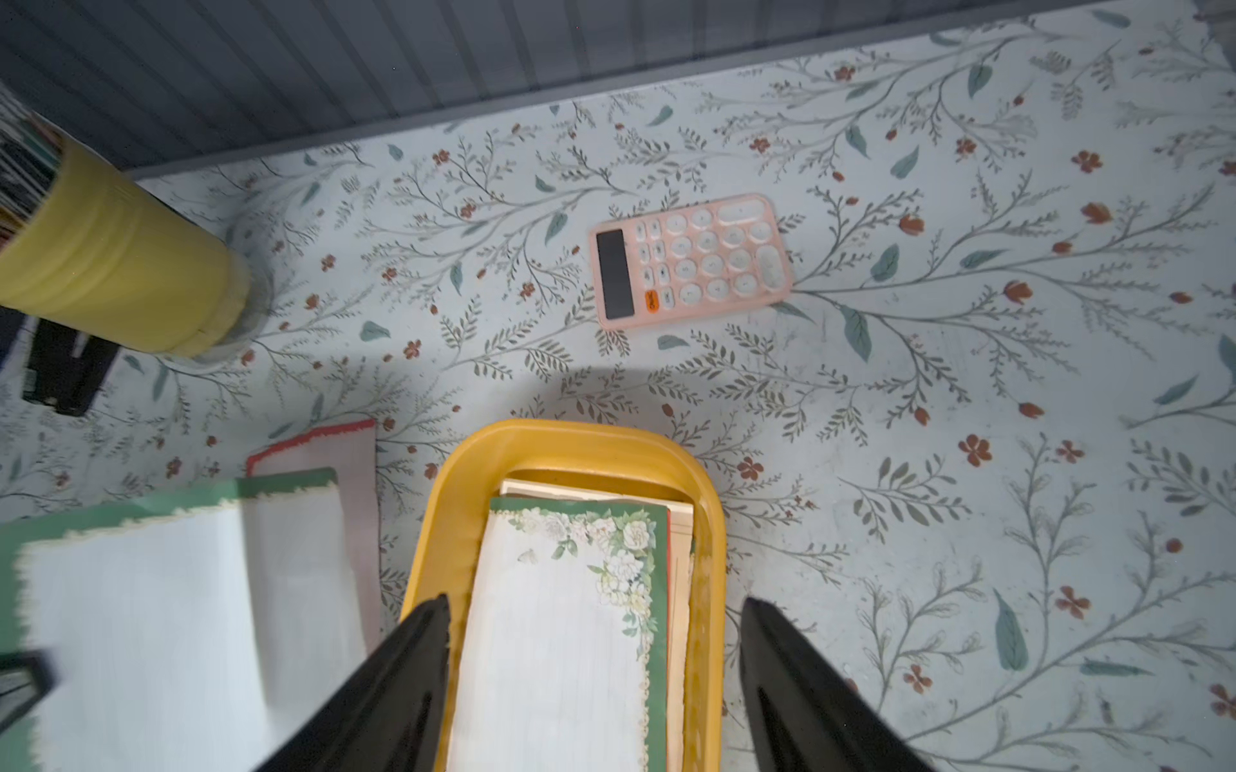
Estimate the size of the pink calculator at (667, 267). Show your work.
True size ≈ 14.1 cm
Opposite edges: (596, 282), (782, 245)
Apparent size = √((782 - 596)² + (282 - 245)²) = 190 px
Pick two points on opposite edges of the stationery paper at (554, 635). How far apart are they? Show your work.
True size ≈ 12.3 cm
Opposite edges: (464, 634), (665, 637)
Apparent size = √((665 - 464)² + (637 - 634)²) = 201 px
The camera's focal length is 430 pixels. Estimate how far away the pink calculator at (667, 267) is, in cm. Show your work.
Depth = focal length × true size / apparent size = 430 × 14.1 / 190 = 31.9 cm
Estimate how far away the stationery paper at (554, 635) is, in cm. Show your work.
Depth = focal length × true size / apparent size = 430 × 12.3 / 201 = 26.3 cm
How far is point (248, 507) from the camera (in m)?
0.185
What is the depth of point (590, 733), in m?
0.242
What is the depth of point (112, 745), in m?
0.170
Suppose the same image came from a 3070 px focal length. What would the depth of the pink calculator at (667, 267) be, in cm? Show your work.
Depth = focal length × true size / apparent size = 3070 × 14.1 / 190 = 227.8 cm
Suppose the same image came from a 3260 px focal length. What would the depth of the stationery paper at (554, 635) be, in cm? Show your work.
Depth = focal length × true size / apparent size = 3260 × 12.3 / 201 = 199.5 cm
